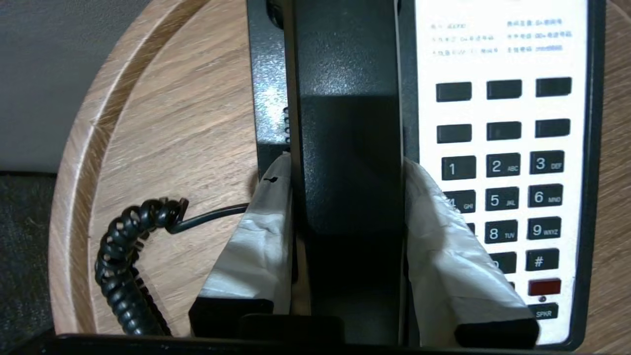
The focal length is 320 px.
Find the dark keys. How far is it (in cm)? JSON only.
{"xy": [498, 167], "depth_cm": 14.0}
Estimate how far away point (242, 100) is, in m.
0.17
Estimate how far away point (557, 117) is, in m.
0.14
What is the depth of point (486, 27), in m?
0.13
